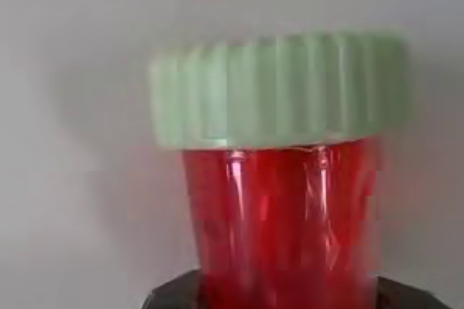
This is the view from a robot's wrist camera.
> Which way should the gripper drift, left or right, to steer clear of the green cap @ (317, 89)?
left
> To put the green cap @ (317, 89) at the image centre by sliding the object itself, should it move left or right?
left
